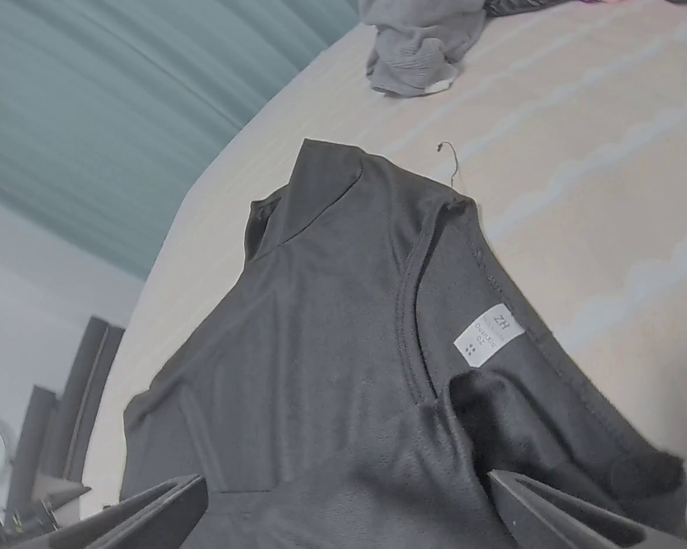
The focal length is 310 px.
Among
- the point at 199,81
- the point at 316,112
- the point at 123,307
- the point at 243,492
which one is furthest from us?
the point at 123,307

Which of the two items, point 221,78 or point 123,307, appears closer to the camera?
point 221,78

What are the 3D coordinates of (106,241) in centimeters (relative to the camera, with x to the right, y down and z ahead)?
(-184.8, -32.2, 205.1)

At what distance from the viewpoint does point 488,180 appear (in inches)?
7.59

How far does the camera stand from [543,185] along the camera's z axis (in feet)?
0.532

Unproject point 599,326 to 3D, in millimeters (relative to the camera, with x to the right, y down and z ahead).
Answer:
(110, 18, 108)

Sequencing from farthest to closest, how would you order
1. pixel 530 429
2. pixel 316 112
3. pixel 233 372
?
pixel 316 112
pixel 233 372
pixel 530 429

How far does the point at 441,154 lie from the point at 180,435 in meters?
0.382

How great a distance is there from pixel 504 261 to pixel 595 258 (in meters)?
0.047

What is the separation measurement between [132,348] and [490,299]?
854 mm

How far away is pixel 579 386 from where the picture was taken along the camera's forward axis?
100 mm

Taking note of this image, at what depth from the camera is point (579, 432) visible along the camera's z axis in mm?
89

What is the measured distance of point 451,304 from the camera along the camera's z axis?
16.1 centimetres

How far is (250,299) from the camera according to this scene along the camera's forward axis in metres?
0.314

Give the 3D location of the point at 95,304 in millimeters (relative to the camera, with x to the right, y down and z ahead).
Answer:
(-1960, 164, 2014)

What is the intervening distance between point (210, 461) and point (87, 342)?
2348 mm

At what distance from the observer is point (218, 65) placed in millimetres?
1274

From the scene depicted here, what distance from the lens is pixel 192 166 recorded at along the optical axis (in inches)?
65.14

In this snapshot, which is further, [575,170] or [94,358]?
[94,358]

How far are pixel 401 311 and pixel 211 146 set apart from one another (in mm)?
1744

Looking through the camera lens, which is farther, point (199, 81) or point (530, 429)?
point (199, 81)

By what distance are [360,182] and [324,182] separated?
0.043 m

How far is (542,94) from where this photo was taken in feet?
0.653
